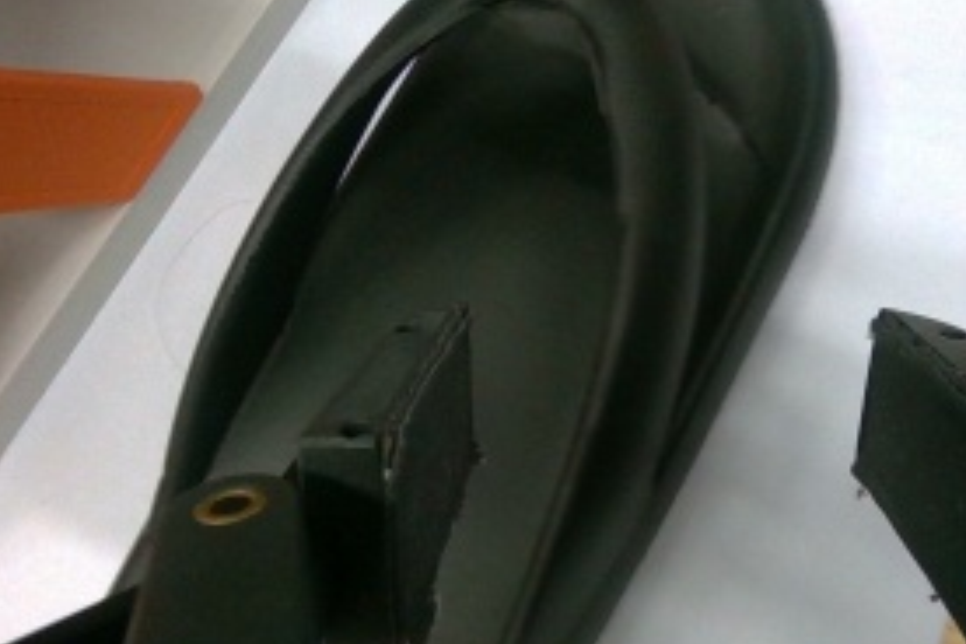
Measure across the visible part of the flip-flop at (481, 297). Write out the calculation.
Actual size ≈ 10.4 cm
Edges: (272, 193), (713, 413)
Size in pixels = √((713 − 272)² + (413 − 193)²) = 493 px
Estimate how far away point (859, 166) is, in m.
0.214
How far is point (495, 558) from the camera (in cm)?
16.5
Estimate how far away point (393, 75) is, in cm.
15.7
